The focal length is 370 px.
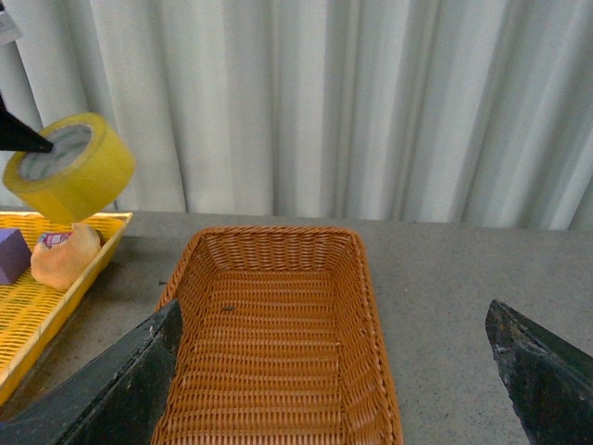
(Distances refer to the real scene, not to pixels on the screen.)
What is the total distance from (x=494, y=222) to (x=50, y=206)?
71.7 cm

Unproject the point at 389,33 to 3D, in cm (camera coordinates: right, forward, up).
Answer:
(14.2, 56.0, 29.5)

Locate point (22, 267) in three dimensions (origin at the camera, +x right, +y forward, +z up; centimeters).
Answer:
(-41.4, 55.2, -6.1)

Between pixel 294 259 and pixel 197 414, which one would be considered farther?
pixel 294 259

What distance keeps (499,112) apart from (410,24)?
0.750ft

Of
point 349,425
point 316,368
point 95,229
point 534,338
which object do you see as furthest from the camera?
point 95,229

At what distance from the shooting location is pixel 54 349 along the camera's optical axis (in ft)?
1.441

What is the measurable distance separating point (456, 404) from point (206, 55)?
0.583 meters

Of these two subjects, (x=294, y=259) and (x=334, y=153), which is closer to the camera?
(x=294, y=259)

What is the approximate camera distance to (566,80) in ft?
1.865

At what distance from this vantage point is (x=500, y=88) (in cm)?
61.9

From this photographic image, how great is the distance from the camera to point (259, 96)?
0.613 metres

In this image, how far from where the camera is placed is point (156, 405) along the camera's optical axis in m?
0.084

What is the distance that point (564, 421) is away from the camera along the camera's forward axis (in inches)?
2.96

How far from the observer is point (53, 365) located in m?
0.419

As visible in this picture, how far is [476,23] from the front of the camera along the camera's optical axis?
21.09 inches

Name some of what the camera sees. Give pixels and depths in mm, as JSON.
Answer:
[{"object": "white curtain", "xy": [325, 93], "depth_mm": 604}]

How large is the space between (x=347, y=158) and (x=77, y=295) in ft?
1.622
